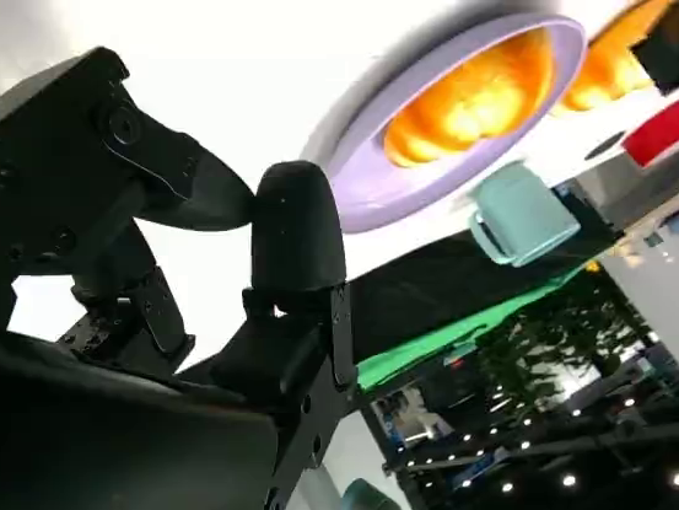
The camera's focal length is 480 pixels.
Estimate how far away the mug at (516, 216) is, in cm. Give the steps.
True size ≈ 9.1 cm
Endpoints: (480, 246), (549, 190)
Size in the image = √((549 − 480)² + (246 − 190)²) = 89 px
Depth = focal length × true size / size in the image = 480 × 9.1 / 89 = 49.1 cm
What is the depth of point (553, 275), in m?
1.030
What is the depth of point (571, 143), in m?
0.565
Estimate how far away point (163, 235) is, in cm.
29.1
